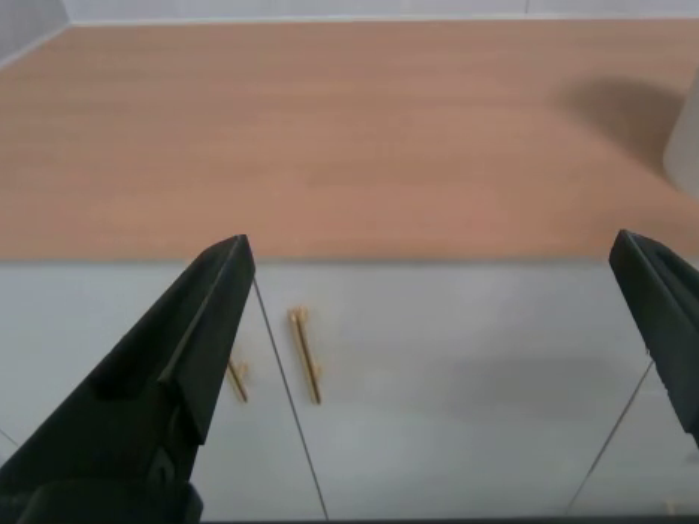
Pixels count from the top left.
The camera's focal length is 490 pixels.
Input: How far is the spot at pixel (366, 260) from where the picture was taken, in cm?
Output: 40 cm
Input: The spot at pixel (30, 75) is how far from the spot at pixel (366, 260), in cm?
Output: 62 cm
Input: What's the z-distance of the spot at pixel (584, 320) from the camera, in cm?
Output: 45 cm
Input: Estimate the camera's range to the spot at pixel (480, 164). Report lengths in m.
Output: 0.47 m
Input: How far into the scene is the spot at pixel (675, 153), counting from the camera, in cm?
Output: 42 cm
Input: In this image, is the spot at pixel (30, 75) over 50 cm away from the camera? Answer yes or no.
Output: Yes
